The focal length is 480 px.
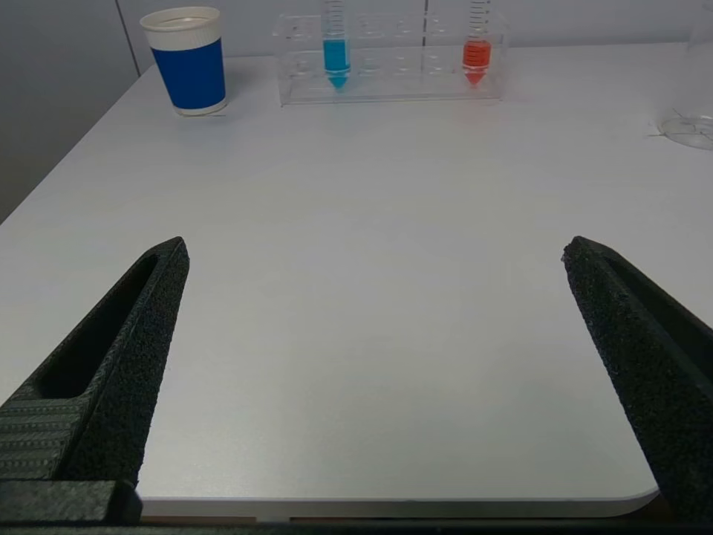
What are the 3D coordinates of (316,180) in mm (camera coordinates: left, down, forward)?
(34, -73, 402)

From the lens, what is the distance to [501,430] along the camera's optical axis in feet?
0.747

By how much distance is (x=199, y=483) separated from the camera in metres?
0.211

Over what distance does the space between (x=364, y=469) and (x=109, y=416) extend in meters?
0.159

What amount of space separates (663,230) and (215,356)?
0.311 metres

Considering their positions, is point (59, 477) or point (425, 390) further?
point (425, 390)

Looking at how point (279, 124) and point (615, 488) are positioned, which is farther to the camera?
point (279, 124)

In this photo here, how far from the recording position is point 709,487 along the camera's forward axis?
74 millimetres

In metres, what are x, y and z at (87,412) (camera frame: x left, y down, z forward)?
(0.040, 0.022, 0.070)

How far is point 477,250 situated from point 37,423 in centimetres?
29.1

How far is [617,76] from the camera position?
0.562 m

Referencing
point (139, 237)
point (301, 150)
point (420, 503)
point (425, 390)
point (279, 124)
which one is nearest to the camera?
point (420, 503)

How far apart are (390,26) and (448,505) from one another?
611mm

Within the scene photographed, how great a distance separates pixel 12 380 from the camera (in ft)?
0.837

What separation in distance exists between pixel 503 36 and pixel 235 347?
17.87 inches

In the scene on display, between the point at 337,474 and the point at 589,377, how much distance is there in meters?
0.137

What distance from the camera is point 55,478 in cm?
6.2

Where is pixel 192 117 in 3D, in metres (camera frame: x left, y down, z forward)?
(0.178, -0.163, 0.512)

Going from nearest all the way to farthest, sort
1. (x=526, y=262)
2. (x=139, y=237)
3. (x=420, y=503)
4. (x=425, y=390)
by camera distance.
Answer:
(x=420, y=503) → (x=425, y=390) → (x=526, y=262) → (x=139, y=237)

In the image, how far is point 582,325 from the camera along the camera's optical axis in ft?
0.902

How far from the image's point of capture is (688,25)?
0.645m

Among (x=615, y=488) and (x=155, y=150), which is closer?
(x=615, y=488)

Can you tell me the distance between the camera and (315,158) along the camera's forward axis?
0.429 meters
